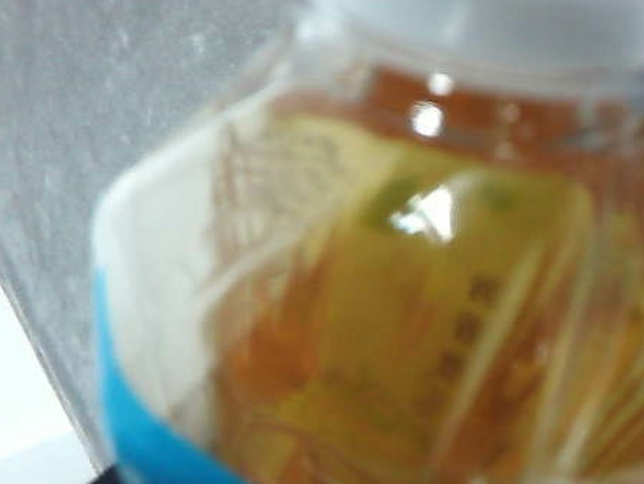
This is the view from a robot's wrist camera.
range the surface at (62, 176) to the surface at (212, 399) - 473 millimeters
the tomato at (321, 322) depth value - can't see any tomato
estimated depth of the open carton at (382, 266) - no open carton in view
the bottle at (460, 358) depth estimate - 187 millimeters
